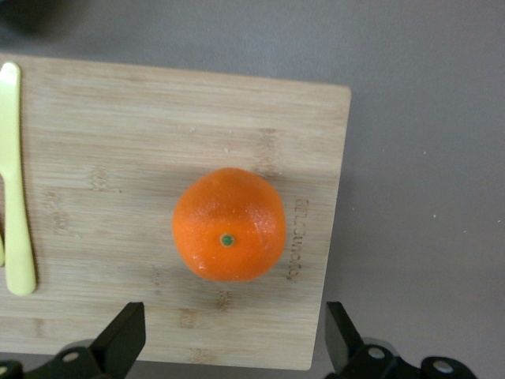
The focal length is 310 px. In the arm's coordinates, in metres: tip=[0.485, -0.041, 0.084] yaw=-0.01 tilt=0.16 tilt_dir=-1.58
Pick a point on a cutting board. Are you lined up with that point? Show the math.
Cutting board: at (157, 142)
Spot straight below the gripper: (238, 280)
Gap right in the picture ≈ -0.059 m
Gap up in the picture ≈ 0.082 m
Picture right, in the arm's axes = (cos(yaw), sin(yaw)) = (cos(-0.01), sin(-0.01)) = (1.000, -0.010)
Picture up, in the arm's axes = (-sin(yaw), cos(yaw)) = (0.010, 1.000)
Move = gap right × picture right + gap up × picture up = -0.059 × (1.000, -0.010) + 0.082 × (0.010, 1.000) = (-0.058, 0.083) m
Target = tip + move = (0.485, -0.041) + (-0.058, 0.083) = (0.427, 0.042) m
Distance to move = √((-0.058)² + 0.083²) = 0.101 m
Lined up (within 0.02 m)? 0.101 ≥ 0.02, so no
